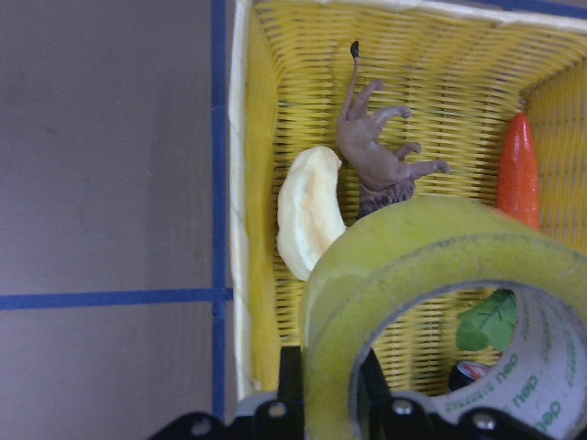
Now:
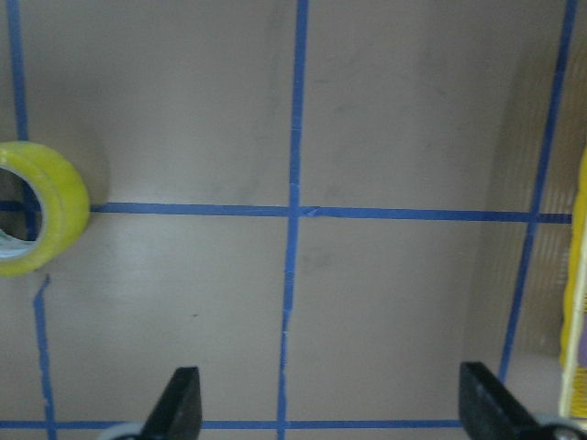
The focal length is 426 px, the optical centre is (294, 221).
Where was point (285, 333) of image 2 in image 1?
out of view
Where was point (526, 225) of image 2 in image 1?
[210, 305]
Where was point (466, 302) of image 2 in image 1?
[144, 415]
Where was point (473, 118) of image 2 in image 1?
[109, 168]
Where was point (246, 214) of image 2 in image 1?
out of view
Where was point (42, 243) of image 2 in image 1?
out of view
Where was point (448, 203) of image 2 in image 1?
[91, 284]
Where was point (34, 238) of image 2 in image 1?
out of view
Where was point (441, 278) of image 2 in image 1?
[100, 386]
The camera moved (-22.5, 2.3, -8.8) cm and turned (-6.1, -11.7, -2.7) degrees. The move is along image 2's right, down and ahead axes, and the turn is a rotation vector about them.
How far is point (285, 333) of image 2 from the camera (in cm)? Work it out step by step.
Same point in image 1: out of view, so can't triangulate
Estimated depth ≈ 43.4 cm
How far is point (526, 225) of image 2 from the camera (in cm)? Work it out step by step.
Same point in image 1: (210, 305)
Lens distortion: small
Corrected for the turn = (210, 305) rotated by (6.1, 11.7, 2.7) degrees = (296, 256)
Disparity in x = 296 - 526 = -230 px
Pixels from centre = 296 - 294 = 2 px
Depth = (focal length · move right - pixels from centre · move ahead) / disparity = (426 · (-22.5) - 2 · (-8.8)) / (-230) = (-9585 - (-17.6)) / (-230) = -9567.4 / (-230) = 41.6 cm
